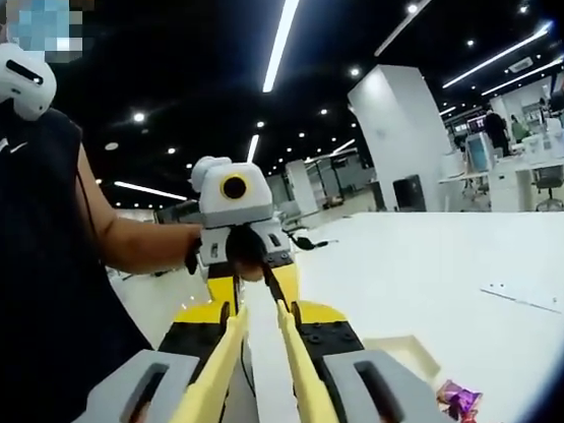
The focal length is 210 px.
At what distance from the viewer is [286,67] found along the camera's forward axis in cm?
255.5

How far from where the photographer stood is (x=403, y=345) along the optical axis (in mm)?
314

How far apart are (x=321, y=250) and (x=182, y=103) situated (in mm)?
2855

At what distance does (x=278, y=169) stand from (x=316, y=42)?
3987 mm

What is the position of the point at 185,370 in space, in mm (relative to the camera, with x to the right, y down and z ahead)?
(-29, 51, 49)

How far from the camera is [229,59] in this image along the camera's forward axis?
2091 mm

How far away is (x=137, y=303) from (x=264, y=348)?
413.6 centimetres

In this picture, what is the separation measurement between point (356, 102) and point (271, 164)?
9.669 ft

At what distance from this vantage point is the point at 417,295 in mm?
479

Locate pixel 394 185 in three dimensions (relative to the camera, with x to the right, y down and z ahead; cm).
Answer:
(155.7, -34.5, 265.4)

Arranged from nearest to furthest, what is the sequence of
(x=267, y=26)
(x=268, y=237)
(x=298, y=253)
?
(x=268, y=237) < (x=298, y=253) < (x=267, y=26)

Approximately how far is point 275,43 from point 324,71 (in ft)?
4.968

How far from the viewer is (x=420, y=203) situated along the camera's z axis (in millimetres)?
2472

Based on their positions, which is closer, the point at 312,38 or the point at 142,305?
the point at 312,38

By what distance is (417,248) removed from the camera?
0.766m

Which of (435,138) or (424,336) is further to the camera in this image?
(435,138)

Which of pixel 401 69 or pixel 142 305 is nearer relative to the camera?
pixel 401 69

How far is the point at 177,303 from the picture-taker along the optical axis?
3064 millimetres

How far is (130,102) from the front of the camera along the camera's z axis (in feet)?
6.834

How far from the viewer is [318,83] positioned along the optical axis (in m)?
3.145

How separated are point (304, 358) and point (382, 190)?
3694mm

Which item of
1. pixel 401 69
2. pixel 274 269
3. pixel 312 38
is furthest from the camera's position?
pixel 401 69

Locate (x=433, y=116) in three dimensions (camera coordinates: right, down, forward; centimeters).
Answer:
(239.0, -143.1, 247.8)
